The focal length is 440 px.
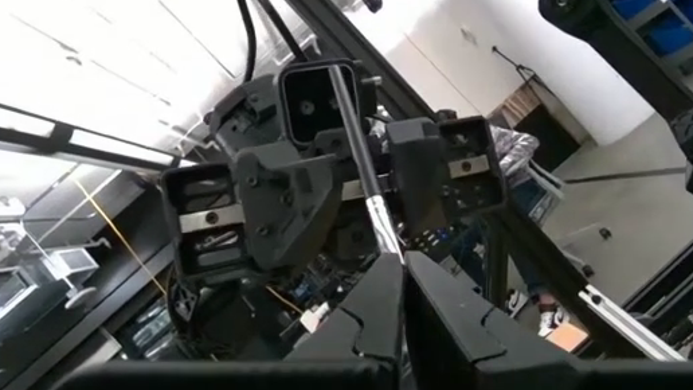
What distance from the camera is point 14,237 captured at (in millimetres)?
3641

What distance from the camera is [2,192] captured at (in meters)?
3.329

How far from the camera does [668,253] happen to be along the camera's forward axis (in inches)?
90.05

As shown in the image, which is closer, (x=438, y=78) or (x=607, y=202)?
(x=607, y=202)

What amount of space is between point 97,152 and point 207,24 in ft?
5.247

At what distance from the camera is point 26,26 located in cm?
241.1

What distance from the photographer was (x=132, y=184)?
4564 mm

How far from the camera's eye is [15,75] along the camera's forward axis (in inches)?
102.00

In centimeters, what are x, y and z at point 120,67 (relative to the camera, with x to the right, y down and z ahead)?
(-160.1, -90.1, 315.0)

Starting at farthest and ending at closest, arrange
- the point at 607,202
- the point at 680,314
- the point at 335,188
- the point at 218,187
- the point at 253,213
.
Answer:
the point at 607,202, the point at 680,314, the point at 218,187, the point at 253,213, the point at 335,188

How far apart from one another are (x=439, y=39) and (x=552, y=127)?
1584mm

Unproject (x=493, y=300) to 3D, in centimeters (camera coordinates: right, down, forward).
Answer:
(17.6, 12.6, 51.0)

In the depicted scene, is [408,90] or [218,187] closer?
[218,187]

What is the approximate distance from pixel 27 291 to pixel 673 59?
6229 mm

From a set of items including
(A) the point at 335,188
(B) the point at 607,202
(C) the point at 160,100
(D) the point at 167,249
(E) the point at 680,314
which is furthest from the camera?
(D) the point at 167,249

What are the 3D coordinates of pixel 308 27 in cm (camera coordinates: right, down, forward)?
(-4.7, -20.7, 54.2)

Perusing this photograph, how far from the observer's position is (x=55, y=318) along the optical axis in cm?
438.0

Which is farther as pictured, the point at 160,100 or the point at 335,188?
the point at 160,100

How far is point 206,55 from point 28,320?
10.123 feet

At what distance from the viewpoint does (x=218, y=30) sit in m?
3.633

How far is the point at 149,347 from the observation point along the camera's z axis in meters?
4.413

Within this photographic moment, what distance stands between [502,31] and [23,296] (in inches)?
206.84

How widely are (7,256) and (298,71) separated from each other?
4.426 m
